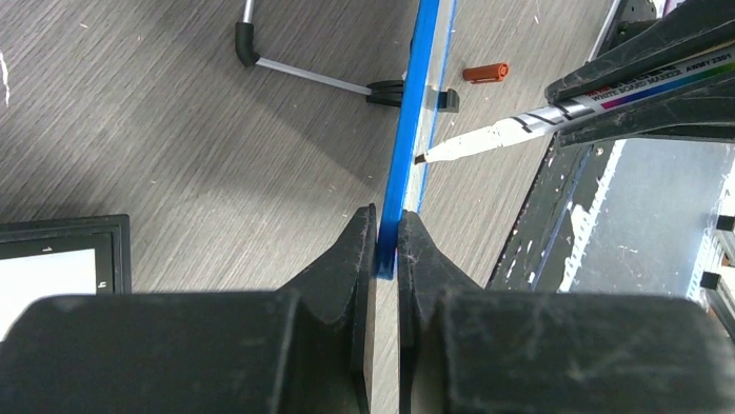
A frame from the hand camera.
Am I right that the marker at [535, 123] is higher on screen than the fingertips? yes
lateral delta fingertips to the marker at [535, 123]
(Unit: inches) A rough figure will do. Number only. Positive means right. 2
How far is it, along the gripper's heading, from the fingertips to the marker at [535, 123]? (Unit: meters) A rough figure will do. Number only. 0.03
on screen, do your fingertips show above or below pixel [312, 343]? above
